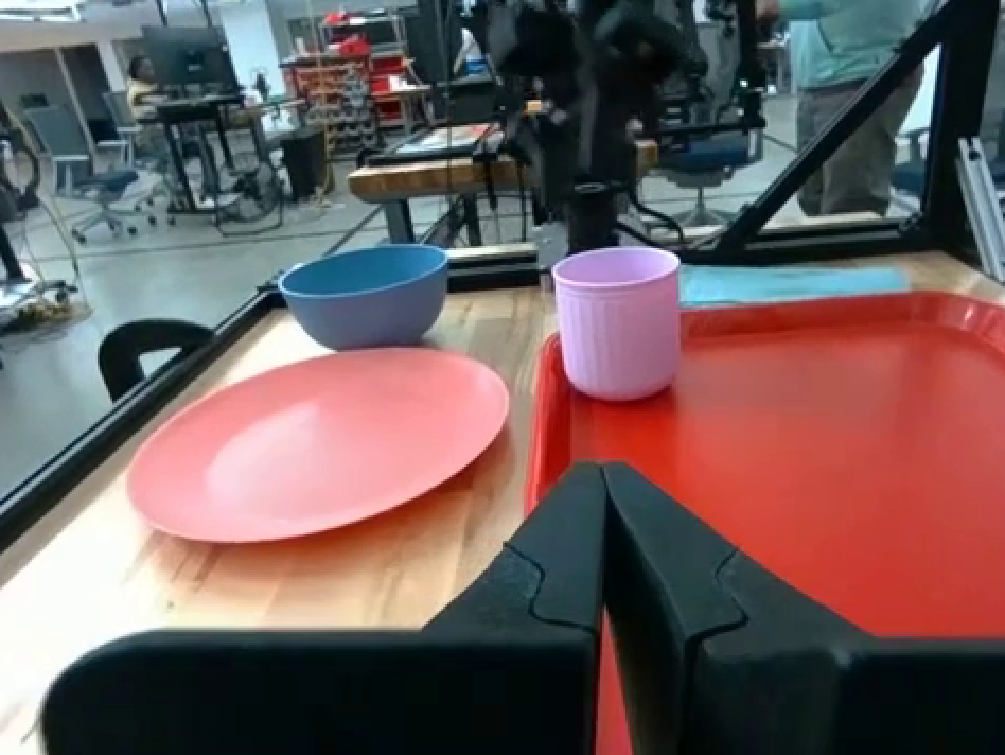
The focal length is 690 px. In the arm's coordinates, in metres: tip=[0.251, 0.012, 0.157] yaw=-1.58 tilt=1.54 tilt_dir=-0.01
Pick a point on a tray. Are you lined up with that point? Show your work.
Tray: at (965, 435)
Where the gripper would land if lowered straight down: below the picture
Gap right in the picture ~ 0.227 m
Gap up in the picture ~ 0.276 m
Picture right, in the arm's axes = (cos(yaw), sin(yaw)) = (cos(-1.58), sin(-1.58)) = (-0.009, -1.000)
Picture up, in the arm's axes = (-sin(yaw), cos(yaw)) = (1.000, -0.009)
Move = gap right * picture right + gap up * picture up = 0.227 * (-0.009, -1.000) + 0.276 * (1.000, -0.009) = (0.274, -0.229) m
New position = tip + move = (0.251, 0.012) + (0.274, -0.229) = (0.525, -0.217) m
Distance to move = sqrt(0.274**2 + (-0.229)**2) = 0.357 m
Lined up (within 0.02 m)? 0.357 >= 0.02, so no
